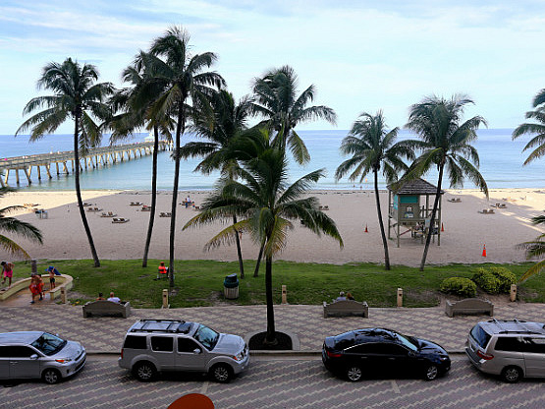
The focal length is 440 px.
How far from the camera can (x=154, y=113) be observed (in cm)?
1766

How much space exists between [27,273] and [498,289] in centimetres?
2179

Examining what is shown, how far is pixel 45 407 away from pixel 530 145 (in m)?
31.1

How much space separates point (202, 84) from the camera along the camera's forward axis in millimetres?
19028

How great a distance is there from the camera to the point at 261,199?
43.6 feet

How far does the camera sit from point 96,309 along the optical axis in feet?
53.3

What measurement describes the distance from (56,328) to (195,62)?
1130 cm

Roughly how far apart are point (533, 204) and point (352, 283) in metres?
38.7

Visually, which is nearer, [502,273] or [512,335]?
[512,335]

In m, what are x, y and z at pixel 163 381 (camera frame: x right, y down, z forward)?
(-2.80, 4.56, 11.49)

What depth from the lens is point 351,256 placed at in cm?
2783

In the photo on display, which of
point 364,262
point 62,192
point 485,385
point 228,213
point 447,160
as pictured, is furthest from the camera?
point 62,192

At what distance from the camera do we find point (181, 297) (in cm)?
1842

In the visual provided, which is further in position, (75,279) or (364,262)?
(364,262)

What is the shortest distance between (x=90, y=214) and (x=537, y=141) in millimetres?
39080

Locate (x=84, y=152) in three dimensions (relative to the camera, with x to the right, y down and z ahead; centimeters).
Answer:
(-986, -271, 2360)

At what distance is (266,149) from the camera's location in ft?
43.2

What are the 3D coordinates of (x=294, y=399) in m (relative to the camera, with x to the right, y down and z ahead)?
(0.51, 4.59, 10.46)

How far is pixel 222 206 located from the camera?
44.5ft

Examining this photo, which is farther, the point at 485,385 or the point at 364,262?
the point at 364,262

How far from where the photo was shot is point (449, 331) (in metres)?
14.6

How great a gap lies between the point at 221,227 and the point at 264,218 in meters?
26.2

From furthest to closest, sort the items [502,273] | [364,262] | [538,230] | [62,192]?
[62,192] > [538,230] > [364,262] > [502,273]
